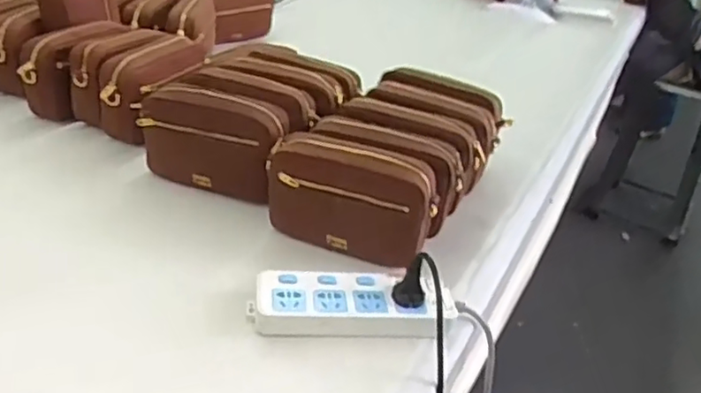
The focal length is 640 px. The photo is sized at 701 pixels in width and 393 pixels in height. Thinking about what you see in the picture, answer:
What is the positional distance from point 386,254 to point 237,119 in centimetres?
24.4

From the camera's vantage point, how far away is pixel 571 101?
4.041 feet

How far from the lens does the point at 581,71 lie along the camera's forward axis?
4.505ft

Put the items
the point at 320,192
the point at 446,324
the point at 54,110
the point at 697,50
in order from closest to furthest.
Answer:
1. the point at 446,324
2. the point at 320,192
3. the point at 54,110
4. the point at 697,50

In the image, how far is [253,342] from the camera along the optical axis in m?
0.616

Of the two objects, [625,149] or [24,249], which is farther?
[625,149]

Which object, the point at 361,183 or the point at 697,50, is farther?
the point at 697,50

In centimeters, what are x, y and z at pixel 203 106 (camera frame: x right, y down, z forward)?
(-17.9, -11.0, 78.6)

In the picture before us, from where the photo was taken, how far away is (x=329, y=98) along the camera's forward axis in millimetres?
862

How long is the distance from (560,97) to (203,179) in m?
0.769

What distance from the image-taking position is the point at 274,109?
805 mm

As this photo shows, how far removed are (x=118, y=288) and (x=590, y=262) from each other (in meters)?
1.609

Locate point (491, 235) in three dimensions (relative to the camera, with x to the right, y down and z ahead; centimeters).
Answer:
(18.2, 5.0, 82.6)

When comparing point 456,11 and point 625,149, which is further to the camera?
point 625,149

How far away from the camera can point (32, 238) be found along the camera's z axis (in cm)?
70.4

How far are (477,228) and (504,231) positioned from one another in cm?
5.4

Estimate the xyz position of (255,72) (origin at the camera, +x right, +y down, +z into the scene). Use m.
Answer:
(-0.132, -0.172, 0.891)

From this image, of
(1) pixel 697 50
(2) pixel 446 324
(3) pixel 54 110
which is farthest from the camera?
(1) pixel 697 50

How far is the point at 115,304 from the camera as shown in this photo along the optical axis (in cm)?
62.2

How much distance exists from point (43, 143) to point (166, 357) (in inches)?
18.38

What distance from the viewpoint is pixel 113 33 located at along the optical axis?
947 millimetres

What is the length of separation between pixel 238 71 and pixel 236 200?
0.191 meters

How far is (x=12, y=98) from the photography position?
1015 millimetres
